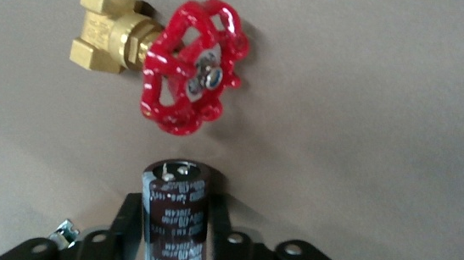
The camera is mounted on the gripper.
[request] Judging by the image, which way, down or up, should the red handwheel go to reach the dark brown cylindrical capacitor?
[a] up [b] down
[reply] b
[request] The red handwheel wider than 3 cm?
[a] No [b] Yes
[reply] b
